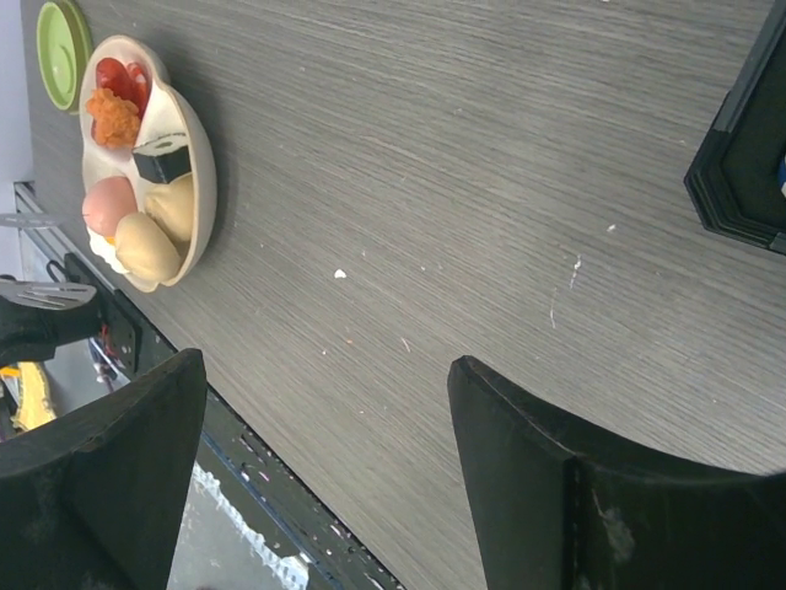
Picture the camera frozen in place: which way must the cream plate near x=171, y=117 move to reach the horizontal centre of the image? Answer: right
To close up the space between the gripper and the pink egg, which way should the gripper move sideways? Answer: left
